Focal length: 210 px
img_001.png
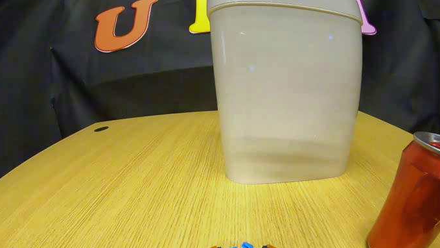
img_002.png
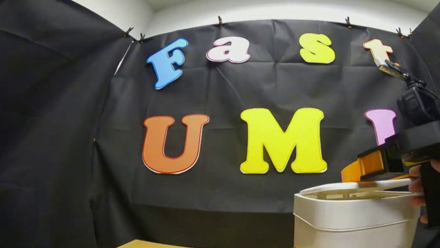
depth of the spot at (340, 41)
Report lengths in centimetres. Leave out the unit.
92
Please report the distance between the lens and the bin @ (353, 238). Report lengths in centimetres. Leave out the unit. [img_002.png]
19
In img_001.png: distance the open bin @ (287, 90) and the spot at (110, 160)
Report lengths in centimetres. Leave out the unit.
36
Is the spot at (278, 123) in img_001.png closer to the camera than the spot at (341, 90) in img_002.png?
Yes.
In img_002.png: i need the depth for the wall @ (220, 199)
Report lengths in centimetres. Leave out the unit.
71
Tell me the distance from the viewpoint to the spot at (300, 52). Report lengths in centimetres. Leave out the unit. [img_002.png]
92
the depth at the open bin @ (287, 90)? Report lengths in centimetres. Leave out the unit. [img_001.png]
23
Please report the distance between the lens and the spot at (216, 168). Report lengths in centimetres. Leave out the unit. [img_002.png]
78
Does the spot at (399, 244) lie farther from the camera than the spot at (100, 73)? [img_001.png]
No.
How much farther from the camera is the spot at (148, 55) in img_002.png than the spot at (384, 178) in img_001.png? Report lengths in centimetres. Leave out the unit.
83
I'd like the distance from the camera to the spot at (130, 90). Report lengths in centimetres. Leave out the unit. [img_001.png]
75
